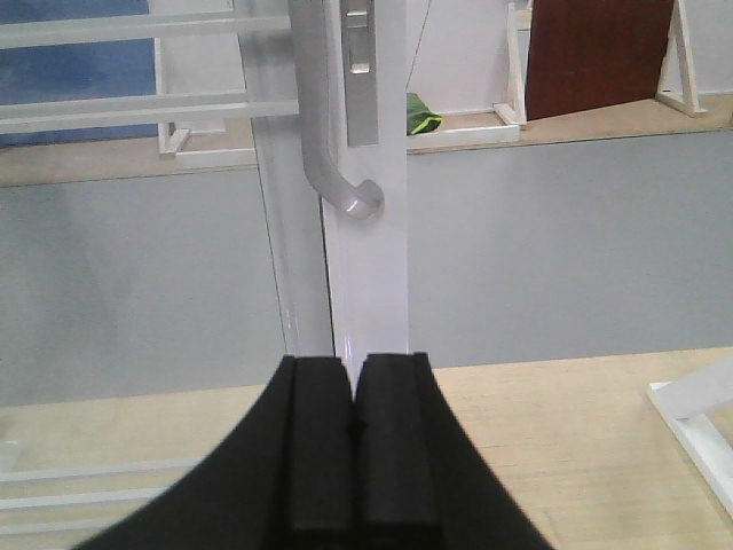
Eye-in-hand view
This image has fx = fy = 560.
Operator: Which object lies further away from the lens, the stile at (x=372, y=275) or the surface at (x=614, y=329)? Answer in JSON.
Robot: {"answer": "surface at (x=614, y=329)"}
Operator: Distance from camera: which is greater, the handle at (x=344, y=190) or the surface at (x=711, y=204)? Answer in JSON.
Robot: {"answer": "surface at (x=711, y=204)"}
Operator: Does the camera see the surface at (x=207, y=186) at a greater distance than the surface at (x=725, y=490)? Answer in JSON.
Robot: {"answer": false}
